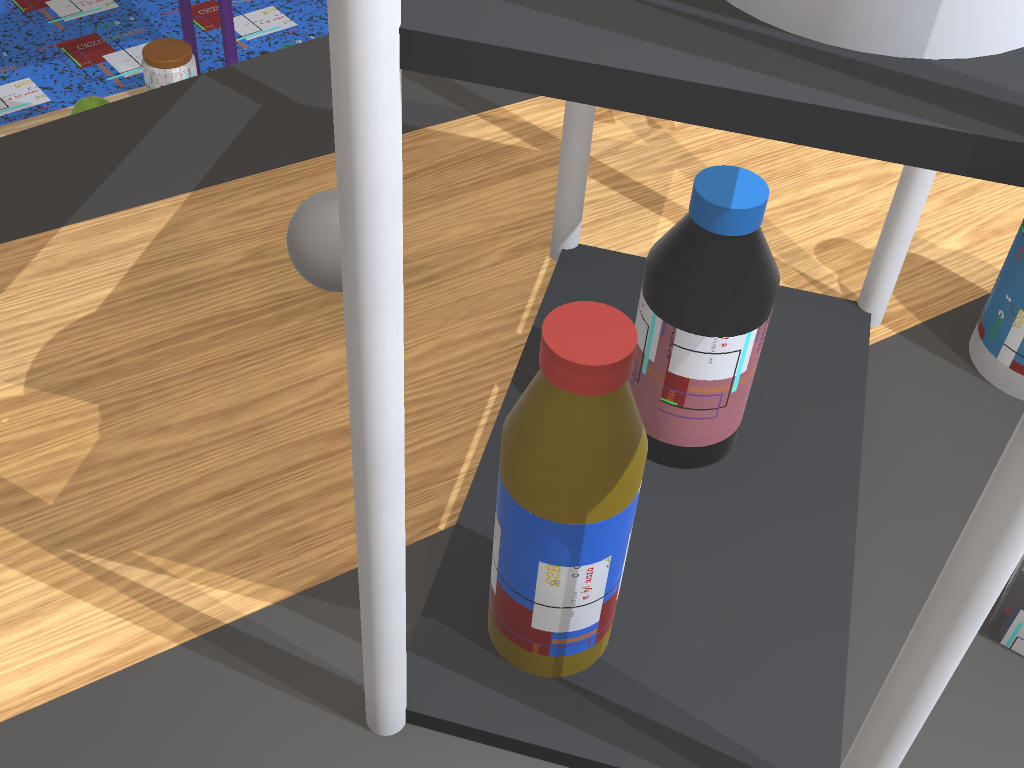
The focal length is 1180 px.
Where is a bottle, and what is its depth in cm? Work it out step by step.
Pixel: (567, 494)
Edge pixels: (498, 475), (636, 502)
Size in the image = sqrt((636 - 498)^2 + (502 - 475)^2) = 141 px
True size: about 4.8 cm
Depth = focal length * true size / size in the image = 1180 * 4.8 / 141 = 40.2 cm
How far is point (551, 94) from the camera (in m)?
0.254
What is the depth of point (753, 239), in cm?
47.4
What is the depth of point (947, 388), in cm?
60.8
